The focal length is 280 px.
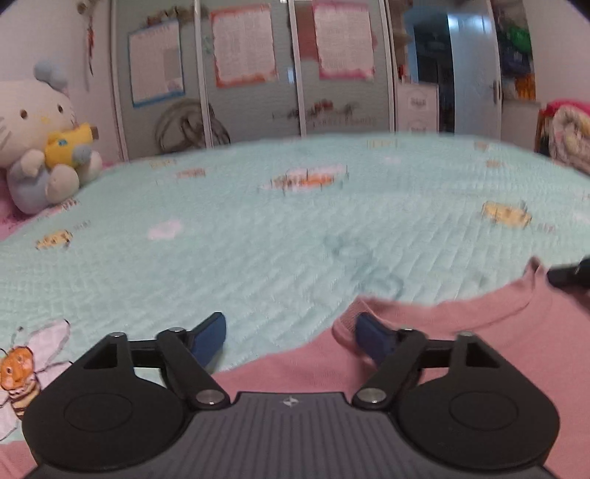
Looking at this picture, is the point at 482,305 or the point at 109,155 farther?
the point at 109,155

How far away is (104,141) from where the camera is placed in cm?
154.1

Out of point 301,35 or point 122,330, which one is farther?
point 301,35

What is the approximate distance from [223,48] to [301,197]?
1.802 m

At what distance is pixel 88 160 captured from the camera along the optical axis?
73.7 centimetres

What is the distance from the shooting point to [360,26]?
1.459m

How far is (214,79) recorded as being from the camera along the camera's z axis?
162.0 centimetres

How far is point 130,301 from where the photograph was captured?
0.212m

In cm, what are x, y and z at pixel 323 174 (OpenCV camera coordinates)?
(6.5, -14.8, 52.1)

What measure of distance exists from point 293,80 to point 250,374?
1.989 meters

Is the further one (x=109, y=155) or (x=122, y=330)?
(x=109, y=155)

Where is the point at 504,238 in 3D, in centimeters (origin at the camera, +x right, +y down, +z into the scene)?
(26.6, -1.5, 26.5)

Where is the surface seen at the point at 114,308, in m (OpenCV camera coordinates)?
(-0.155, 0.052, 0.203)

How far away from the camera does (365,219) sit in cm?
32.8

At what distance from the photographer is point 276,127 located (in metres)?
1.837

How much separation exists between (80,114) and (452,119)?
3.615 meters

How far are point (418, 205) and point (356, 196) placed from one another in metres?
0.096

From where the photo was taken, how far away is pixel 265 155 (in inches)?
29.36

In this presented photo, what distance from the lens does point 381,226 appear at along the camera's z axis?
1.010ft

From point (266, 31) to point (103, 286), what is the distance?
2.002m

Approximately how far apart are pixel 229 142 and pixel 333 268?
1.873m

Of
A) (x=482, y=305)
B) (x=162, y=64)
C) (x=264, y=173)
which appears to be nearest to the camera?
(x=482, y=305)

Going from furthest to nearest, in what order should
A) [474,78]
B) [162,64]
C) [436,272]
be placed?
[474,78]
[162,64]
[436,272]
